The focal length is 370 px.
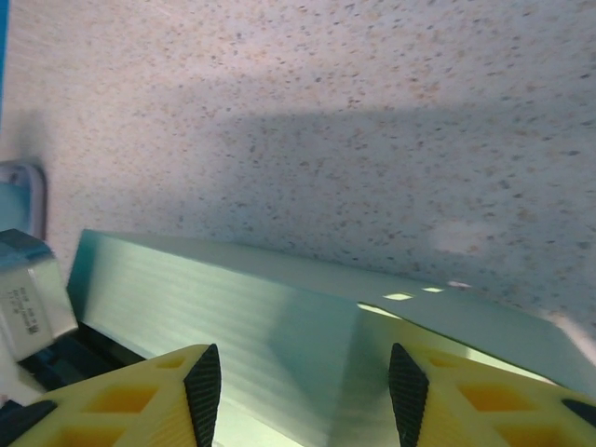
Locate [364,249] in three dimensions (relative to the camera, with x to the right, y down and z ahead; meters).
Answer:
(0.036, 0.012, 0.203)

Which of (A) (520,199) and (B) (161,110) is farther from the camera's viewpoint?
(B) (161,110)

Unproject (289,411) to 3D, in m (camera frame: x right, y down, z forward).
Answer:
(-0.003, 0.053, 0.104)

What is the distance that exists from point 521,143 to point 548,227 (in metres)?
0.04

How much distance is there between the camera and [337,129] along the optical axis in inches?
8.44

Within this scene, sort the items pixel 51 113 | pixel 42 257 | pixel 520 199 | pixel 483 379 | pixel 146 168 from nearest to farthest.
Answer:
pixel 483 379 → pixel 42 257 → pixel 520 199 → pixel 146 168 → pixel 51 113

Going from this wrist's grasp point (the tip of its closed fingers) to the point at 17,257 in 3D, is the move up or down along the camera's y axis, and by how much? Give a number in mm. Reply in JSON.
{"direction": "up", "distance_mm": 23}

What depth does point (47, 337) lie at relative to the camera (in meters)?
0.15

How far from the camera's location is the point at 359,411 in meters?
0.10

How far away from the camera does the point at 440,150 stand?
183 millimetres

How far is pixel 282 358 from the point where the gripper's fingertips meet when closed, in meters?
0.02

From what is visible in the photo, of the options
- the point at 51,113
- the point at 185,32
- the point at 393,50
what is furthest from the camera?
the point at 51,113

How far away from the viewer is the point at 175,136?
294 millimetres

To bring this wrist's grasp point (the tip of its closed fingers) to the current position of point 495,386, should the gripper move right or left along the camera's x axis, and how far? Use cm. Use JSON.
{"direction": "right", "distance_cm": 3.6}

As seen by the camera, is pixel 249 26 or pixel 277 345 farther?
pixel 249 26

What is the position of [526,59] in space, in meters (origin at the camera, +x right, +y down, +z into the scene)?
(0.103, -0.076, 0.163)

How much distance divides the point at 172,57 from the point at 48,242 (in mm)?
262

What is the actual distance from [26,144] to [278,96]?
38.6 centimetres

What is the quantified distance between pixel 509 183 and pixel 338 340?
0.393ft

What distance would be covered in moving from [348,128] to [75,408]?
0.609 feet

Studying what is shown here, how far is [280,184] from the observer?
23.6 cm

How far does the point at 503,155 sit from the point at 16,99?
1.853ft

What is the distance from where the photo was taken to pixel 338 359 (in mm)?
98

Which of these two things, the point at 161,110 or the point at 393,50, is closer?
the point at 393,50

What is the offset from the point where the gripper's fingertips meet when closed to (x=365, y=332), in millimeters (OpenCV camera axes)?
(16, -6, 5)

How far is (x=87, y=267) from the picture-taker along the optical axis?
17.6 centimetres

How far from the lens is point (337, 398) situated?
97 mm
